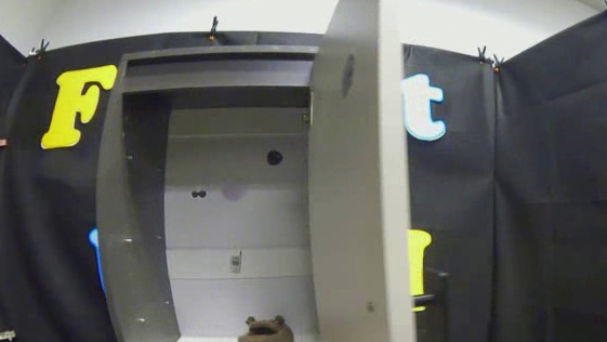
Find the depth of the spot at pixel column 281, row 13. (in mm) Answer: 1167 millimetres.
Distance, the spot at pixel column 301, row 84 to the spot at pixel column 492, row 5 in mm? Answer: 1203 millimetres.
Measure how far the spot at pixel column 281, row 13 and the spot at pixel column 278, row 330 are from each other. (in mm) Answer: 1124 millimetres.
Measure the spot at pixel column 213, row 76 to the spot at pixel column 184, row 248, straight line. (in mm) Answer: 444 millimetres.
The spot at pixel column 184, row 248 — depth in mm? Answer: 780 millimetres.
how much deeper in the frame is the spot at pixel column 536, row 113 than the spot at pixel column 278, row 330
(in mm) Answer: 229 millimetres.
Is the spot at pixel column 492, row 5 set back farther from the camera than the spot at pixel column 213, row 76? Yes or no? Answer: Yes.
